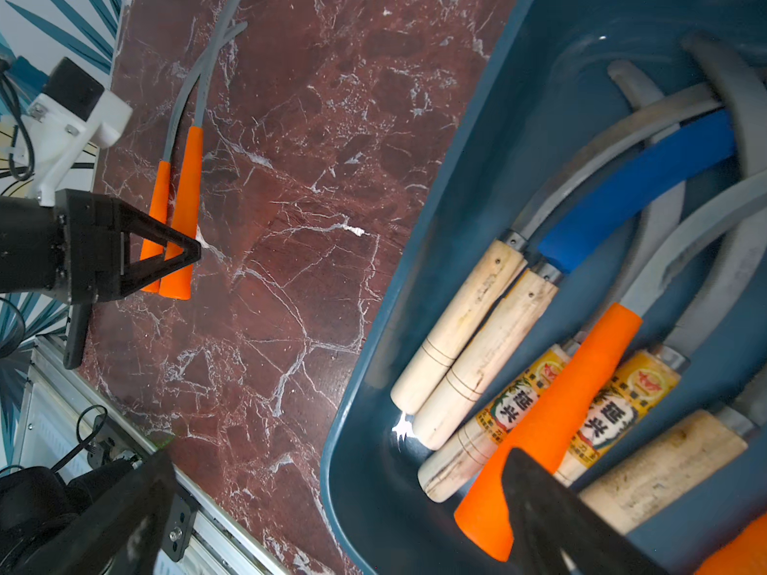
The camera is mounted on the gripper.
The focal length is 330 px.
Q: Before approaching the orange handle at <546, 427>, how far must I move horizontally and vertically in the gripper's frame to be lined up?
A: It's 11.4cm to the right and 6.0cm down in the gripper's frame.
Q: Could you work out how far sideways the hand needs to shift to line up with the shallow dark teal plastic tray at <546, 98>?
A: About 13.3cm to the right, I think.
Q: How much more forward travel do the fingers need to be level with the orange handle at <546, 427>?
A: Approximately 6.4cm.
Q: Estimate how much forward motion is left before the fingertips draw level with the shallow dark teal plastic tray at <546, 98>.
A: About 17.3cm.
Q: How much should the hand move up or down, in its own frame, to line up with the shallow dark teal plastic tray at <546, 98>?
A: Shift 9.0cm up.
